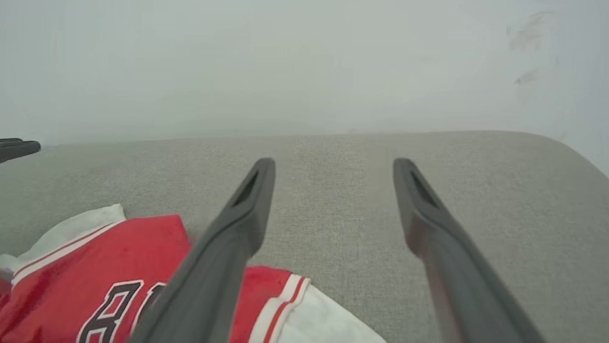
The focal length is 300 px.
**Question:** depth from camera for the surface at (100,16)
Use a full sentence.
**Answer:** In camera coordinates, the surface at (100,16) has a depth of 592 mm.

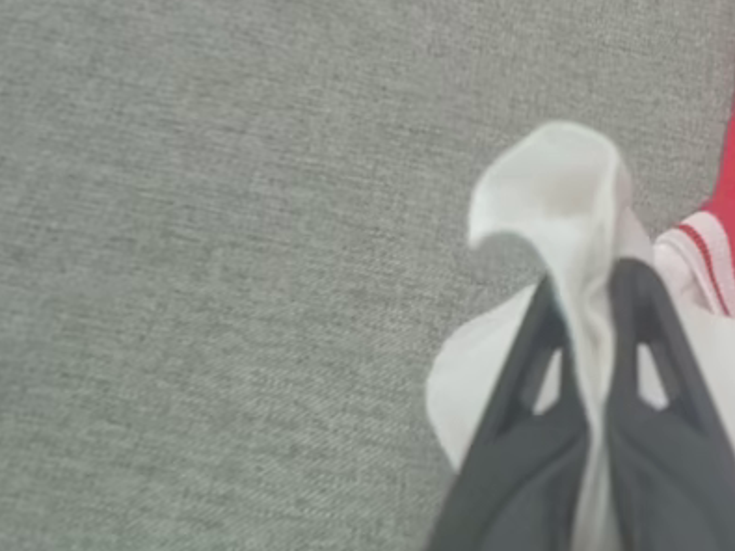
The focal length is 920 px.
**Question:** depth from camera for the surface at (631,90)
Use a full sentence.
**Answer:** In camera coordinates, the surface at (631,90) has a depth of 231 mm.

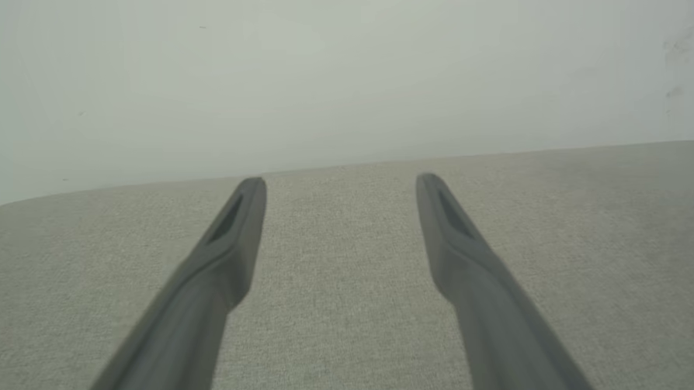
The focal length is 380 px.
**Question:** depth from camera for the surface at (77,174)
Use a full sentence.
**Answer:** In camera coordinates, the surface at (77,174) has a depth of 636 mm.

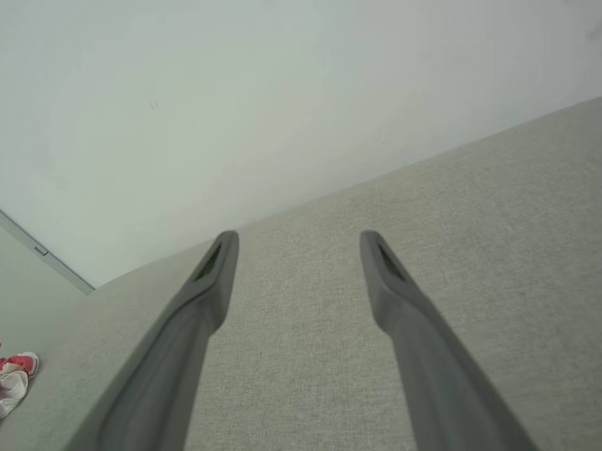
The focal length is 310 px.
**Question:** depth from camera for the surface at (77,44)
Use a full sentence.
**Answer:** In camera coordinates, the surface at (77,44) has a depth of 575 mm.

